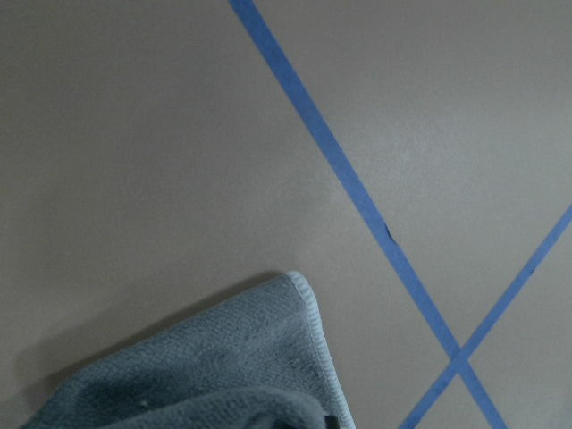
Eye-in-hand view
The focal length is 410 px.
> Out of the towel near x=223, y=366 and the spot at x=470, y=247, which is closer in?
towel near x=223, y=366
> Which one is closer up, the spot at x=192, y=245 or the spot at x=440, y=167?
spot at x=192, y=245
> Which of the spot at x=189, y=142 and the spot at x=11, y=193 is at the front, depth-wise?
spot at x=11, y=193
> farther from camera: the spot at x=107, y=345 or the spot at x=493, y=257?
spot at x=493, y=257
